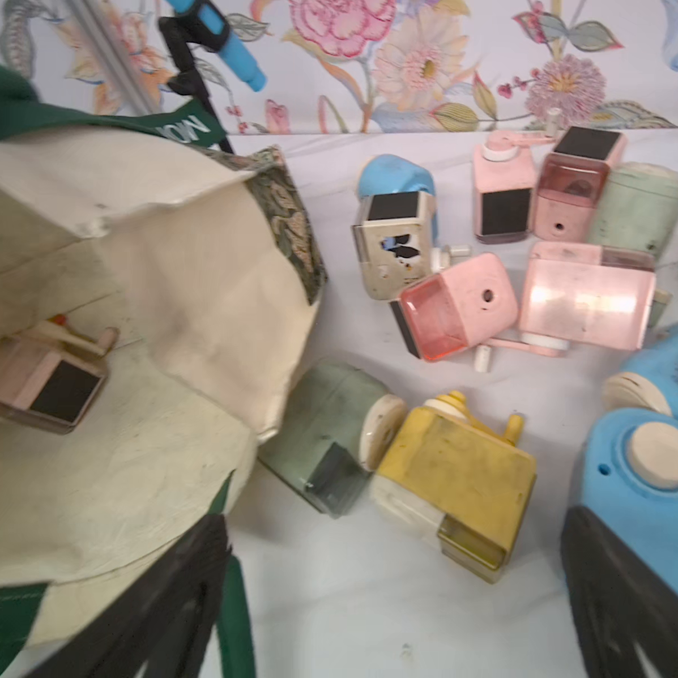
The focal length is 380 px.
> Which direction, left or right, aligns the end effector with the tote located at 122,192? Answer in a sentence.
Relative to the gripper, the tote located at 122,192 is on the left.
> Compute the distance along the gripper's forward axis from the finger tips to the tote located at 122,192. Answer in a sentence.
To be level with the tote located at 122,192, the gripper must still advance 4.7 inches.
